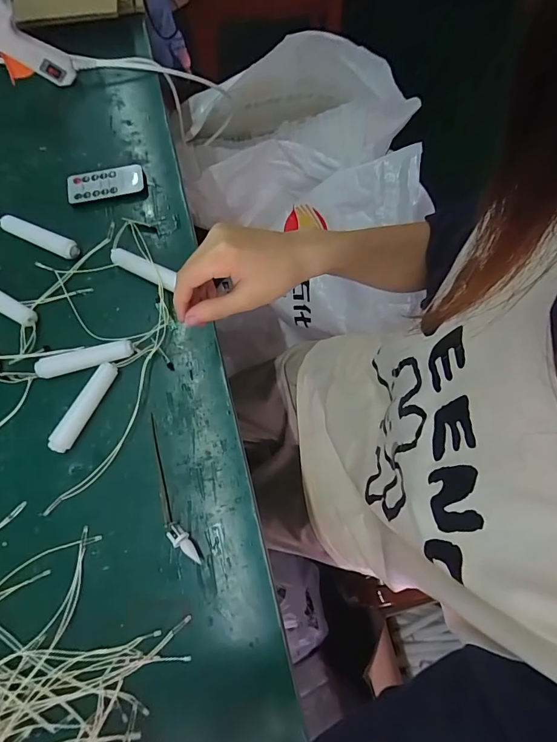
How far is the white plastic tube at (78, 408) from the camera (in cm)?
37.0
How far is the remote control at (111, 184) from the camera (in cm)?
44.1
